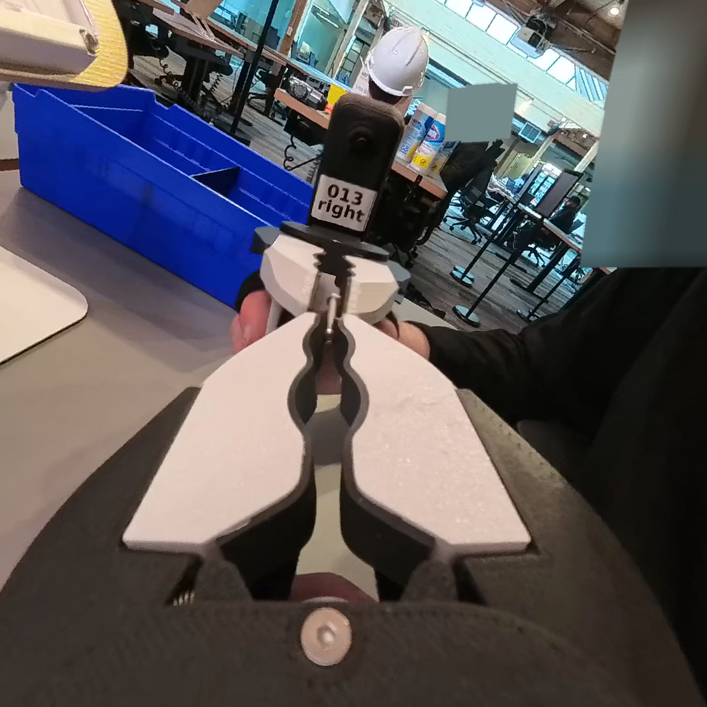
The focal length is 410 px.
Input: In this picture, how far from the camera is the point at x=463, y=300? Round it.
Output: Roughly 3.57 m.
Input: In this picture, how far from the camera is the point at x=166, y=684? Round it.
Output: Roughly 0.04 m.
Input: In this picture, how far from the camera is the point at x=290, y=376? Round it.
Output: Roughly 0.10 m.
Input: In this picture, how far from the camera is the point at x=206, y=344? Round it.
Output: Roughly 0.35 m.
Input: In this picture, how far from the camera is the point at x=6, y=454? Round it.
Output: Roughly 0.21 m.
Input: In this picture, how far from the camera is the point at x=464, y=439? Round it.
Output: Roughly 0.08 m.
